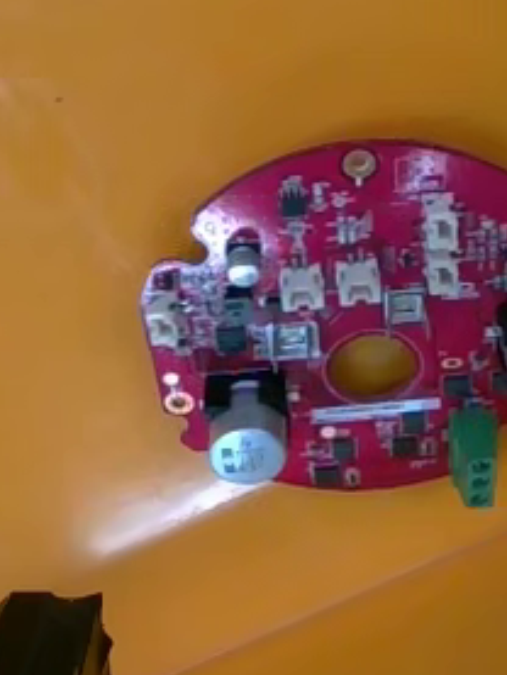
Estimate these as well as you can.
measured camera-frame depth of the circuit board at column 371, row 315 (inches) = 7.7
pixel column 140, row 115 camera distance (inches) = 7.4
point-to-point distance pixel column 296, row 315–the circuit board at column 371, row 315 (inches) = 0.6
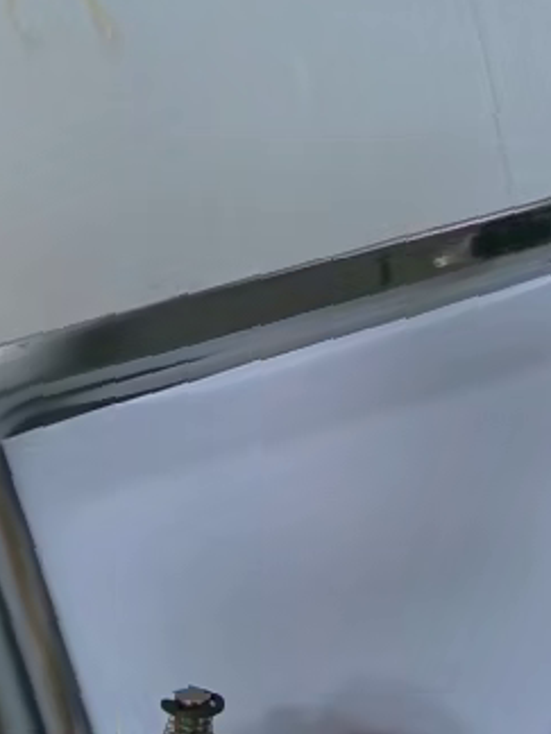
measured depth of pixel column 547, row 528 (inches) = 10.7
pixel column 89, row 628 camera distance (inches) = 9.6
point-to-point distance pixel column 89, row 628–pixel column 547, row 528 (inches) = 5.4
